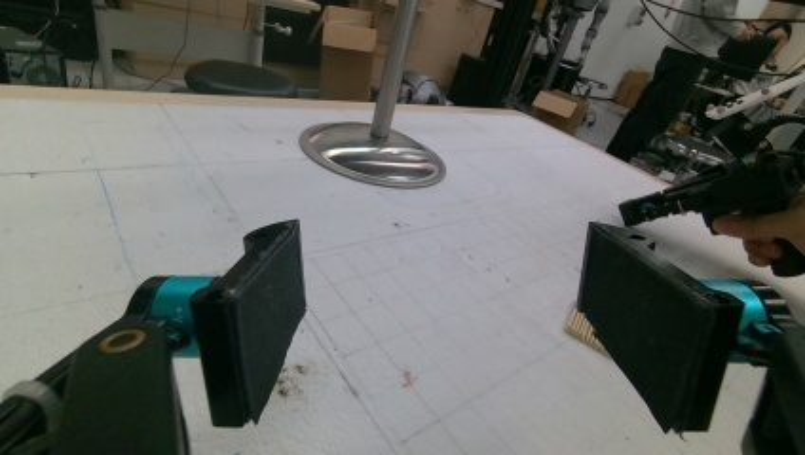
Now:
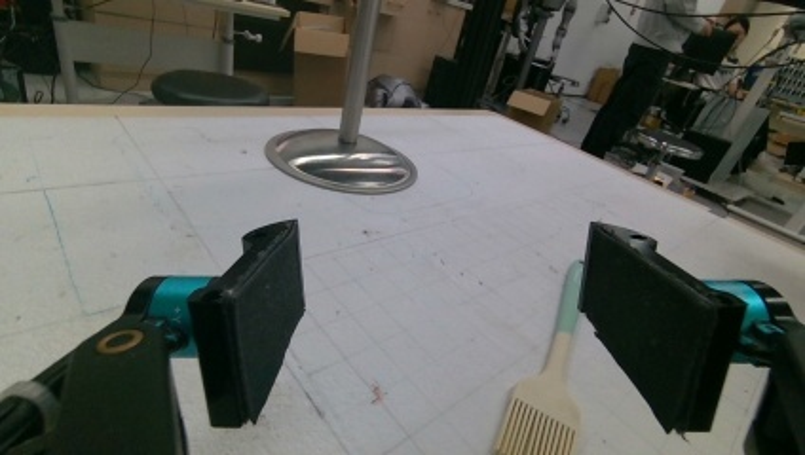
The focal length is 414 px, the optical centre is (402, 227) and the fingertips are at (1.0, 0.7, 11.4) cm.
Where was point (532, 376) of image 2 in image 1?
[557, 371]
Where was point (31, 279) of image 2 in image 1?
[90, 252]
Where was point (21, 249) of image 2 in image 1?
[80, 224]
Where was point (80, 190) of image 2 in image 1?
[129, 172]
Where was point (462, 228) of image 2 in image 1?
[489, 225]
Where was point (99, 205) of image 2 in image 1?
[147, 187]
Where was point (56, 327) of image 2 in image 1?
[113, 297]
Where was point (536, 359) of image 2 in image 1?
[561, 355]
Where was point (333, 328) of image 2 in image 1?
[365, 315]
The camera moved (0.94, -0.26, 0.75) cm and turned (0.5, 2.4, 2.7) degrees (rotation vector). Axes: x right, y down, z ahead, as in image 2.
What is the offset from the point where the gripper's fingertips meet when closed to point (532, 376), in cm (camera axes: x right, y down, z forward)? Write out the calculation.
In image 1: (557, 371)
Lens distortion: small
Without the rotation = (557, 371) rotated by (-0.5, -2.4, -2.7) degrees = (545, 366)
Disparity in x = 545 − 532 = 13 px
Pixels from centre = 545 − 402 = 143 px
Depth = (focal length × move right − pixels from centre × move ahead) / disparity = (414 × 0.94 − 143 × 0.75) / 13 = (389.16 − 107.25) / 13 = 281.91 / 13 = 21.7 cm
Right of the camera = (x − centre x) × depth / focal length = (532 − 402) × 21.7 / 414 = 6.8 cm
Down from the camera = (y − centre y) × depth / focal length = (376 − 227) × 21.7 / 414 = 7.8 cm
Offset = (right, down, depth) − fingertips = (6.8, 7.8, 21.7) − (1.0, 0.7, 11.4) = (5.8, 7.1, 10.3) cm
Between the fingers? no
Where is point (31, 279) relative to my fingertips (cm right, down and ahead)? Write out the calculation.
In image 1: (90, 252)
Lens distortion: small
Without the rotation = (90, 252) rotated by (-0.5, -2.4, -2.7) degrees = (63, 272)
Disparity in x = 63 − 31 = 32 px
Pixels from centre = 63 − 402 = -339 px
Depth = (focal length × move right − pixels from centre × move ahead) / disparity = (414 × 0.94 − (-339) × 0.75) / 32 = (389.16 − (-254.25)) / 32 = 643.41 / 32 = 20.1 cm
Right of the camera ≈ -18.3 cm
Down from the camera ≈ 2.6 cm
Offset = (right, down, depth) − fingertips = (-18.3, 2.6, 20.1) − (1.0, 0.7, 11.4) = (-19.3, 1.9, 8.7) cm
Between the fingers? no
